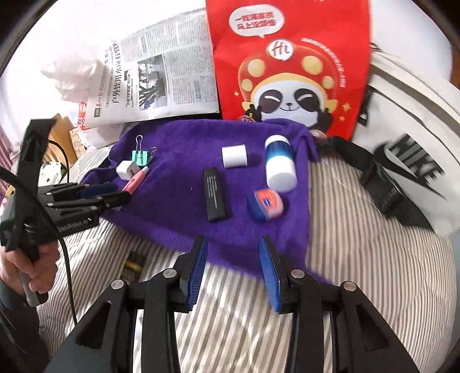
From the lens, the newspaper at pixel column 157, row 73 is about 0.24 meters away.
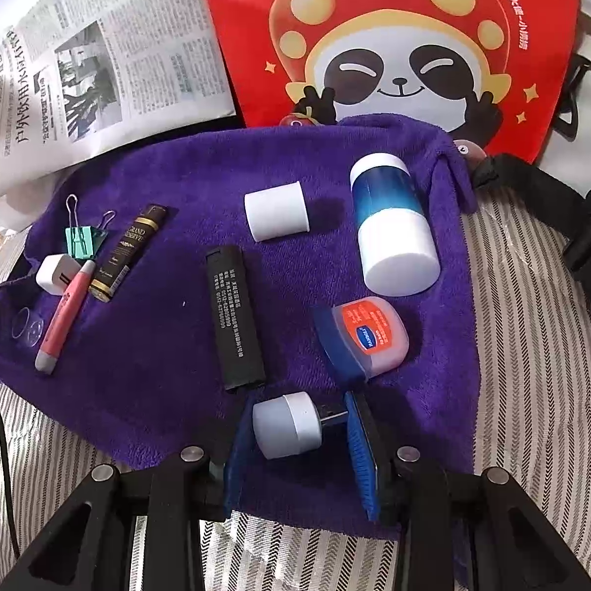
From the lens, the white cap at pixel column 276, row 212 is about 0.15 meters away.
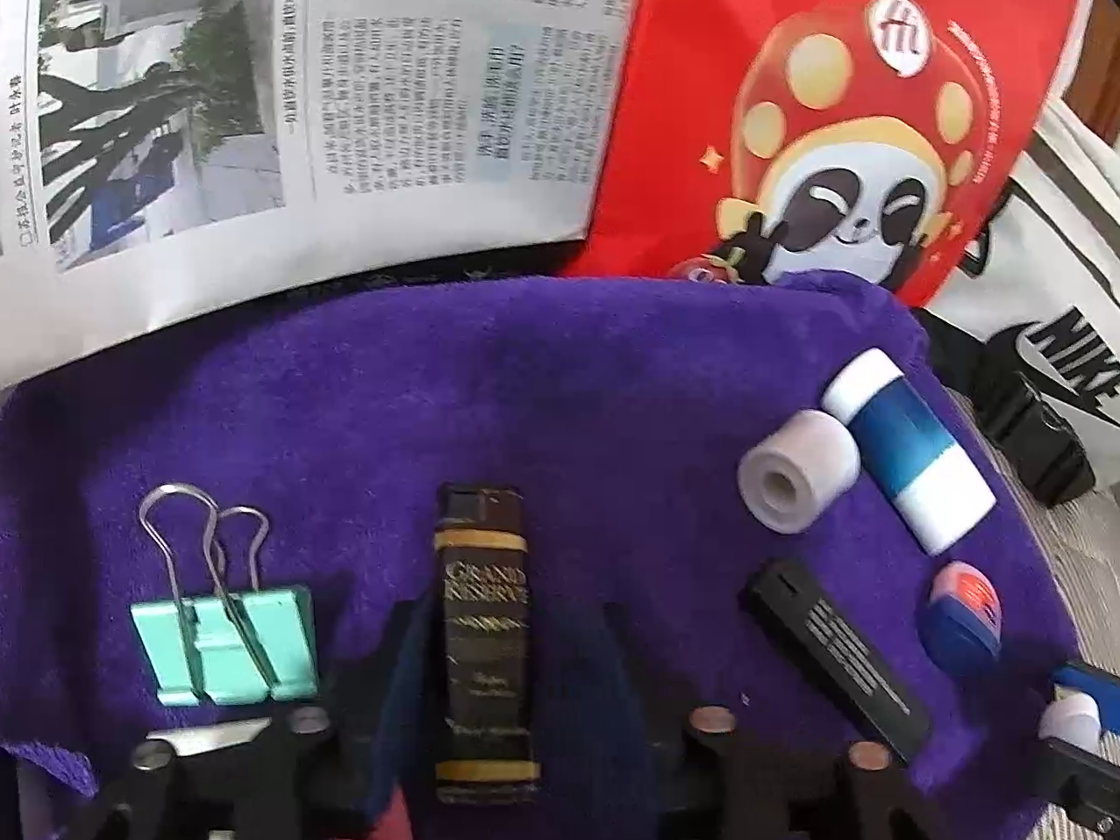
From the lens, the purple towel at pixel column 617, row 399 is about 0.17 meters away.
